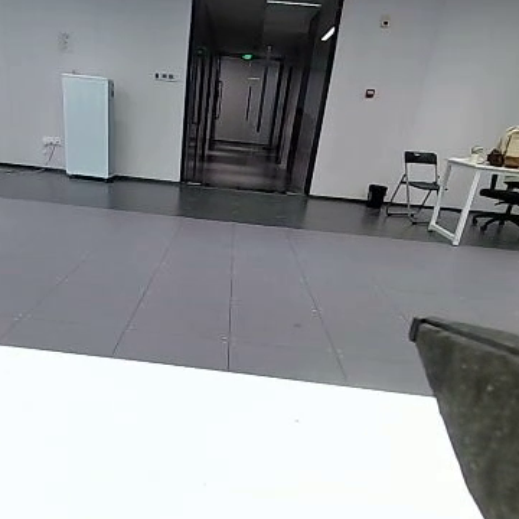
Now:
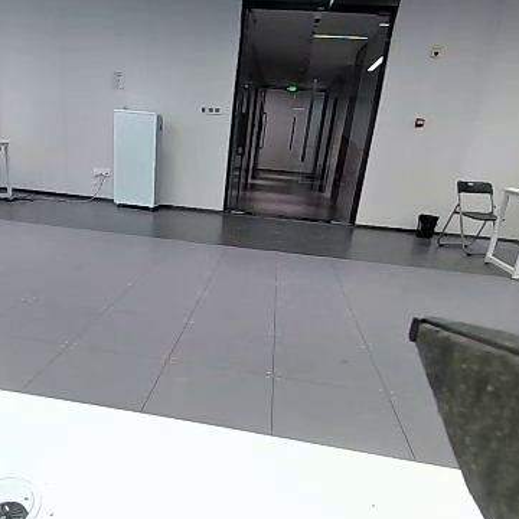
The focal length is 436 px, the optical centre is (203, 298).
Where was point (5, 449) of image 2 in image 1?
out of view
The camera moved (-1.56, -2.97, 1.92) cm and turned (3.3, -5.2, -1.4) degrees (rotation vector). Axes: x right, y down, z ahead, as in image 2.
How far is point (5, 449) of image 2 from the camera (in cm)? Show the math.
In image 1: out of view, so can't triangulate
Estimated depth ≈ 38.1 cm
